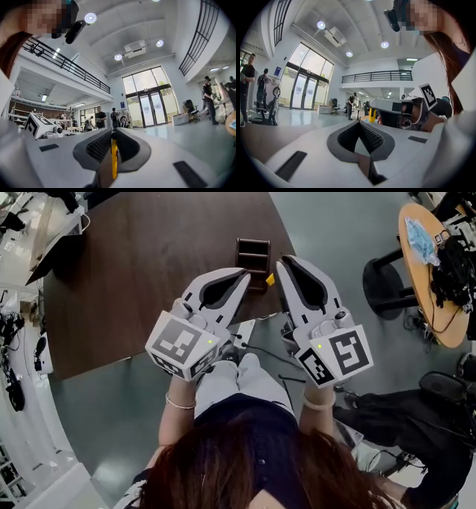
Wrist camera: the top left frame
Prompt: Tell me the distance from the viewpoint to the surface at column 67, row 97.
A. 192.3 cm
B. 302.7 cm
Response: B

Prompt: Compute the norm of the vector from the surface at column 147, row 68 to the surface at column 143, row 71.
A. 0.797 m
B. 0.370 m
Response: B

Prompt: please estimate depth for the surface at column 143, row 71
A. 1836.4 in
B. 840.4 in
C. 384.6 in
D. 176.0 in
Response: D

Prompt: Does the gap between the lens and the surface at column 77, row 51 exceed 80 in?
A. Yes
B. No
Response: A

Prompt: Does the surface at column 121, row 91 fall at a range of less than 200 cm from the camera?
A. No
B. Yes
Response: A

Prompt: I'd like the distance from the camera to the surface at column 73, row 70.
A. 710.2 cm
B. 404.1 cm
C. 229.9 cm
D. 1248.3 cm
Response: C

